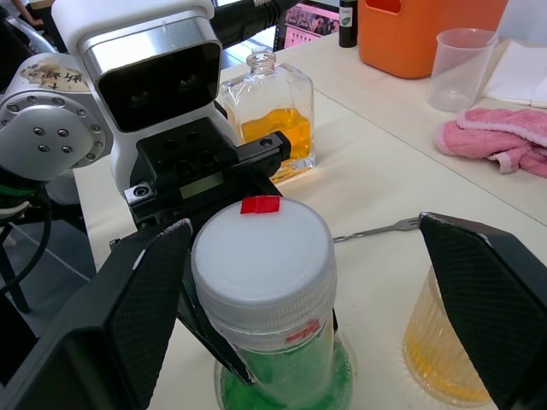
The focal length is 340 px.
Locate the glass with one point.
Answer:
(449, 341)

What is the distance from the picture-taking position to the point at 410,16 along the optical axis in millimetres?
482

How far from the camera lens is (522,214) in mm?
328

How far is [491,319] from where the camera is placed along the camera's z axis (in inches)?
2.76

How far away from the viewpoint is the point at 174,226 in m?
0.096

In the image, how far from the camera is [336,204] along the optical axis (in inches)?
14.39

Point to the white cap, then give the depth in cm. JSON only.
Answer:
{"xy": [263, 247], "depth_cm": 9.0}

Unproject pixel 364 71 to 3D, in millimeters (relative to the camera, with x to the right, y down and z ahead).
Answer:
(162, -231, 590)

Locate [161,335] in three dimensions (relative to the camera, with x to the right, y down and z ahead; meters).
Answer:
(-0.027, 0.032, 0.081)

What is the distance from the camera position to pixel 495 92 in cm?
48.7

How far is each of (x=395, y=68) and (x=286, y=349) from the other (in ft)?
1.844

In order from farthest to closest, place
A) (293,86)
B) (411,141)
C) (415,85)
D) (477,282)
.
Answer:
(415,85), (411,141), (293,86), (477,282)

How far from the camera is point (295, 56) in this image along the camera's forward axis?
26.24 inches

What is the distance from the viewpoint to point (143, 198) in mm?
127

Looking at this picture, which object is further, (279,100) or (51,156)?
(279,100)

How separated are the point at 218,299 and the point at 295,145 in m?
0.311

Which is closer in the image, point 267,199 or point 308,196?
point 267,199

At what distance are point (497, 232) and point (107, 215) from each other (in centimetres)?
39.4

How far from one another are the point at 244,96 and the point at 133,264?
284mm
